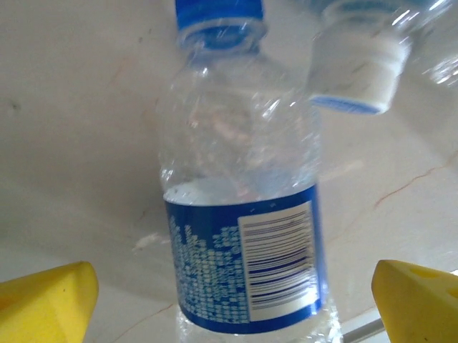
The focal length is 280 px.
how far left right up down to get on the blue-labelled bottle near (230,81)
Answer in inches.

Left 0.1 inches, up 2.3 inches.

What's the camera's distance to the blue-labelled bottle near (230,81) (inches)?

3.4 inches.

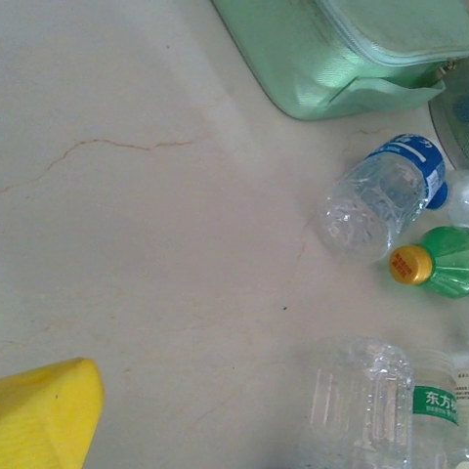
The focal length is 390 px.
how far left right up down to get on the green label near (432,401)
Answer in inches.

Right 3.6 inches, down 5.2 inches.

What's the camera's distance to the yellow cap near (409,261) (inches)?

11.3 inches.

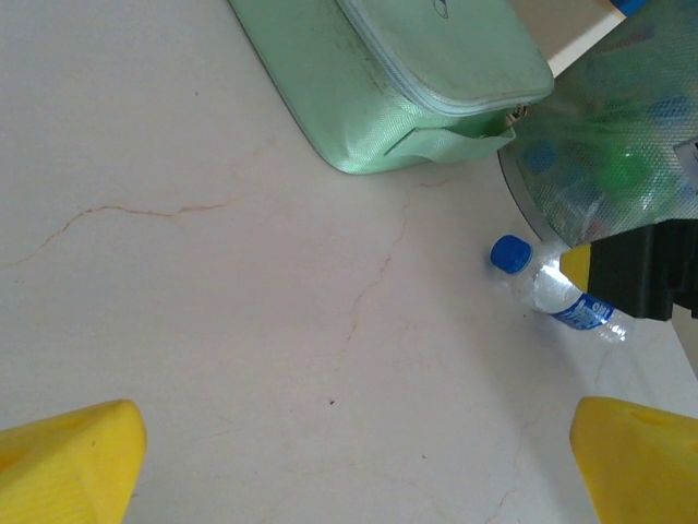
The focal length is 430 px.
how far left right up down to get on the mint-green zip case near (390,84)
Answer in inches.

Right 0.9 inches, up 2.2 inches.

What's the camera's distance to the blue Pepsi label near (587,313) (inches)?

14.0 inches.

